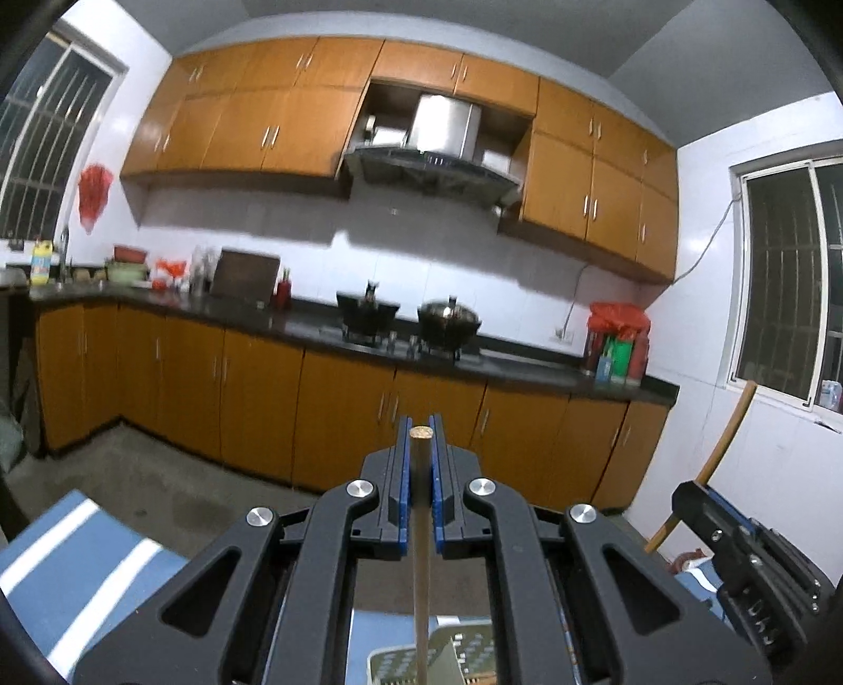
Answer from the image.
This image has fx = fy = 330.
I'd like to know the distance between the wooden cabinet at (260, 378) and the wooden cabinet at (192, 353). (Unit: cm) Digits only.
37.8

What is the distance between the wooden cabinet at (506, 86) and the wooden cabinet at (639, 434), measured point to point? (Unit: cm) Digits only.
206.1

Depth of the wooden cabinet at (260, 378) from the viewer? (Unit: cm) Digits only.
126.7

